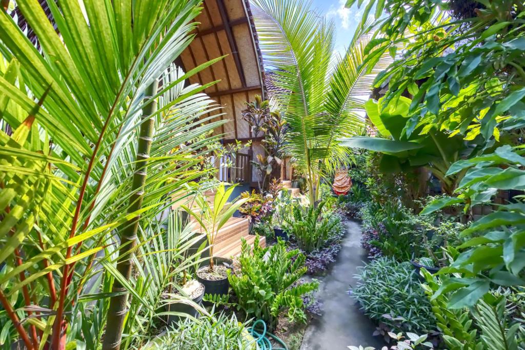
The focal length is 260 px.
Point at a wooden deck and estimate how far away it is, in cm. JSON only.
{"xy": [225, 232], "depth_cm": 306.5}
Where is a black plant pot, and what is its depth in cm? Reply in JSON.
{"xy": [183, 309], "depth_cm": 188.5}
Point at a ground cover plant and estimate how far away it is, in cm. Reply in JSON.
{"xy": [270, 282], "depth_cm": 223.7}
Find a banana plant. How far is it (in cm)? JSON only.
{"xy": [410, 143], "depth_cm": 298.2}
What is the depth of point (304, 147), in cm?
397.3
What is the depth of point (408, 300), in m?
2.127
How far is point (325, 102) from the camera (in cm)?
374.7
